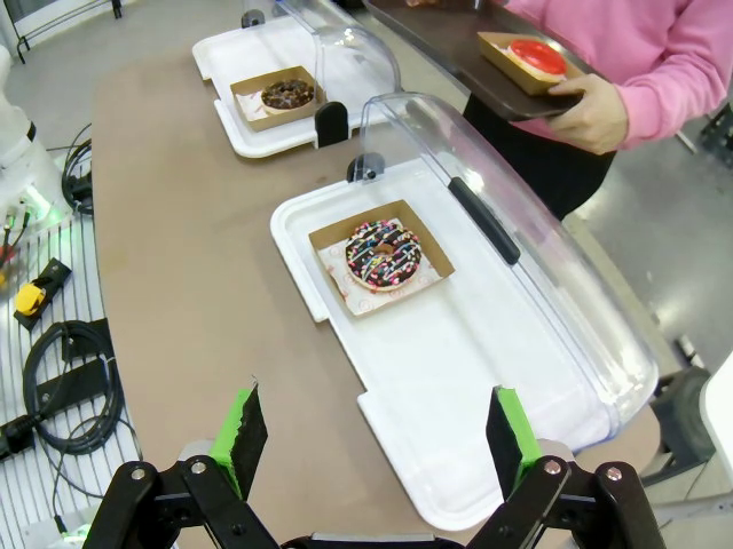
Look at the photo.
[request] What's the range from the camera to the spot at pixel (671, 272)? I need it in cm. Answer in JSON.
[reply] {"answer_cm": 171.3}
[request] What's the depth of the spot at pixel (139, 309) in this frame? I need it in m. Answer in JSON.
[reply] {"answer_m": 0.488}
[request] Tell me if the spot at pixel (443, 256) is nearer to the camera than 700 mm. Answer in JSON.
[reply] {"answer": true}
